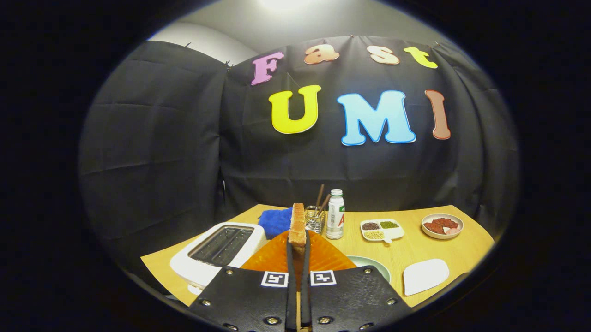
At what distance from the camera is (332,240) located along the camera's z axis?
47.1 cm

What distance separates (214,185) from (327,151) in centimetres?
83.1

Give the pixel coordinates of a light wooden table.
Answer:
[416,251]

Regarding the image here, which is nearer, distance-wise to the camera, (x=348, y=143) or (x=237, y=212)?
(x=348, y=143)

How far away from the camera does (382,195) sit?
2.099 feet

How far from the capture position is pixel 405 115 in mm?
533

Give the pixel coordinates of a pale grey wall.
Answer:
[223, 28]

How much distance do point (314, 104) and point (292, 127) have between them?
7.25 inches

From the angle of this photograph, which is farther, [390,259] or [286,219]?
[286,219]

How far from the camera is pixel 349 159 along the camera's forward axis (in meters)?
0.68

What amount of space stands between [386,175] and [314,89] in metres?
0.63

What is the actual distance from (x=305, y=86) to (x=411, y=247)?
38.74 inches

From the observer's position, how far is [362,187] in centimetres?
67.1

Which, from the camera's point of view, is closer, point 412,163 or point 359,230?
point 359,230

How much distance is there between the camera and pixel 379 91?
571 millimetres

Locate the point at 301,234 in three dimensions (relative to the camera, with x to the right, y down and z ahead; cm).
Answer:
(0.1, 6.1, 11.9)

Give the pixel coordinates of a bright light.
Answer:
(286, 4)

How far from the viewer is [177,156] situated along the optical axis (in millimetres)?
690

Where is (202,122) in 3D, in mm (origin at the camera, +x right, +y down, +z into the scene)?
(-676, -395, 840)

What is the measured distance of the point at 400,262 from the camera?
27.4 cm
